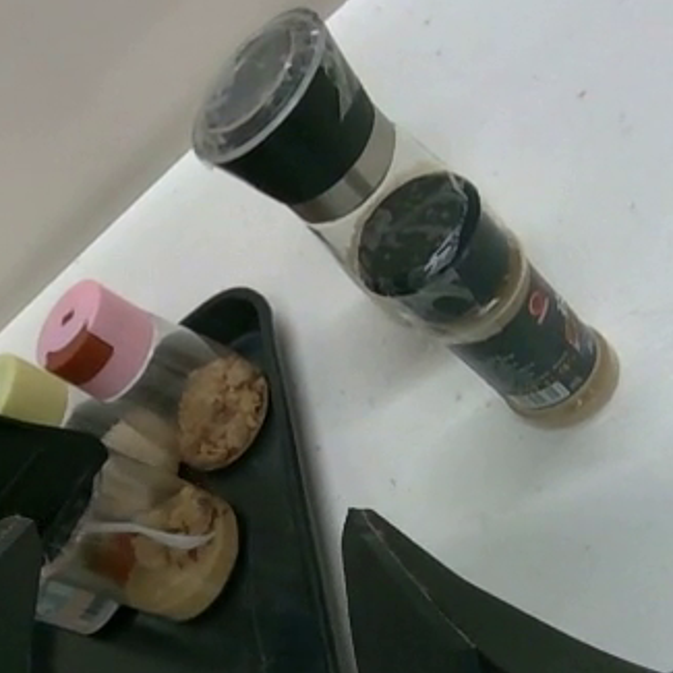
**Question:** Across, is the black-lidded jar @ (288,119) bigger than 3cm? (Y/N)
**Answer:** Y

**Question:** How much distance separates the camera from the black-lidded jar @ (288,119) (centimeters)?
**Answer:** 26.9cm

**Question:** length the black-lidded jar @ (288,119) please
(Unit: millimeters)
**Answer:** 180mm

